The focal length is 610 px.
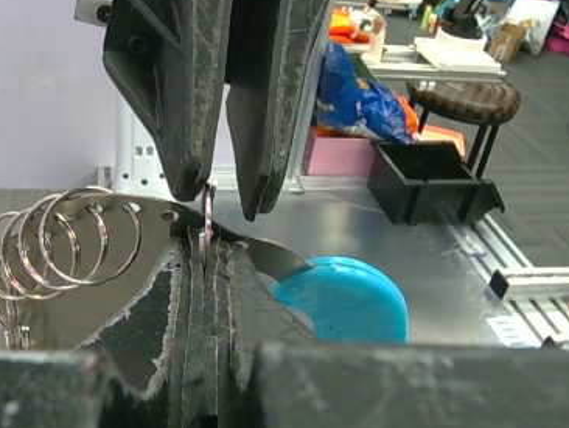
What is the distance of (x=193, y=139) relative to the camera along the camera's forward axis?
0.129 meters

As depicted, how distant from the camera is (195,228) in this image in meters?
0.140

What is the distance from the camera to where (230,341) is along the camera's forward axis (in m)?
0.083

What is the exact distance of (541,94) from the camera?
156.53 inches

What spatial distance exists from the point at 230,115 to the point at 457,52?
1.355 meters

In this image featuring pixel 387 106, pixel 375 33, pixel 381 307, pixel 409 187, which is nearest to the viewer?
pixel 381 307

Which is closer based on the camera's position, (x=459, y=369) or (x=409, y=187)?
(x=459, y=369)

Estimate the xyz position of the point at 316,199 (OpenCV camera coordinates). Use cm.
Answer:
(4.6, -2.2, 93.5)

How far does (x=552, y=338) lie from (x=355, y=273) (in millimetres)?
660

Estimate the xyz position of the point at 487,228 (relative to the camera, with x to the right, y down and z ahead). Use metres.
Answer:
(0.299, 0.019, 0.944)

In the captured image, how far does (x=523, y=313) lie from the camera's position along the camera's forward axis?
79.8 centimetres

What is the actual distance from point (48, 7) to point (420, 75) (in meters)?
0.910

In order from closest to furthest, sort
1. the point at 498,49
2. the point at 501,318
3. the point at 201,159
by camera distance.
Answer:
1. the point at 201,159
2. the point at 501,318
3. the point at 498,49

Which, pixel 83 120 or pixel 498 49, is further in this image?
pixel 498 49

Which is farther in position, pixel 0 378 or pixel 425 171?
pixel 425 171

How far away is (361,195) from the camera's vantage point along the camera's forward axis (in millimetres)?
967

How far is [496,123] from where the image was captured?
1795 millimetres

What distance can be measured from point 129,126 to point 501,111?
1430 mm

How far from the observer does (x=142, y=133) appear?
548 mm

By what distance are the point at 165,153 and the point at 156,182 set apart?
428 millimetres

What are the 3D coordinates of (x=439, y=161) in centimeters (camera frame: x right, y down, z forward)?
(23.9, -8.4, 97.9)

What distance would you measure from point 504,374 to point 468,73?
1485 mm

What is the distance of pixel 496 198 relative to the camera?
923mm
